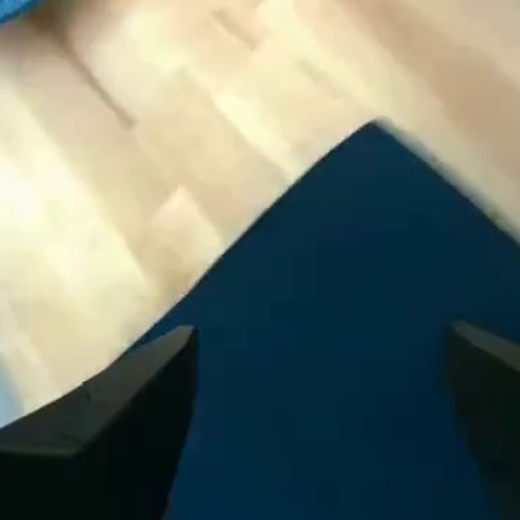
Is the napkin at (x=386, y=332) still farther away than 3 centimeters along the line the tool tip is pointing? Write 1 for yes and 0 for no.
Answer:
1
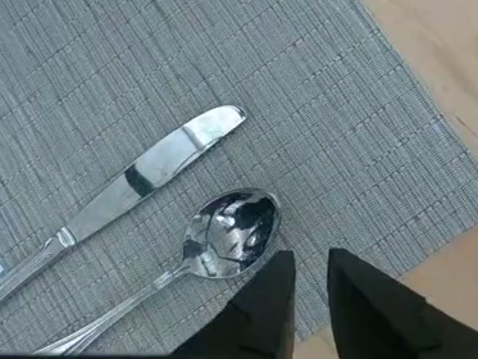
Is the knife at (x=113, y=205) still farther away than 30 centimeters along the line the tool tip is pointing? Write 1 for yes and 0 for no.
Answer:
0
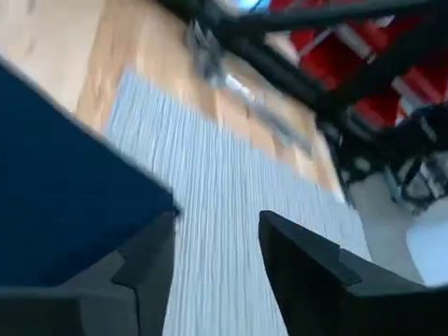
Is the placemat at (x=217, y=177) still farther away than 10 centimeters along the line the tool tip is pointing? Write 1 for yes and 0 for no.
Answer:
1
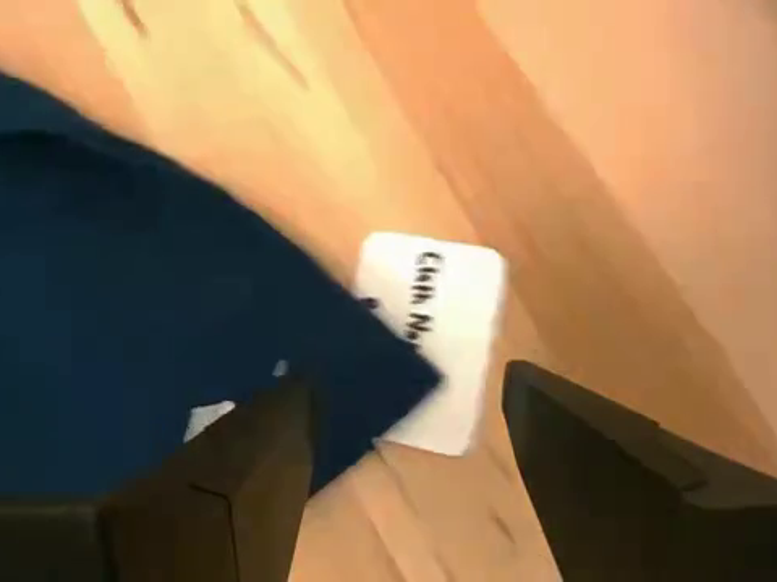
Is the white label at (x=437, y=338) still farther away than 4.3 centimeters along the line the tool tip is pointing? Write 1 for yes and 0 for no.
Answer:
0
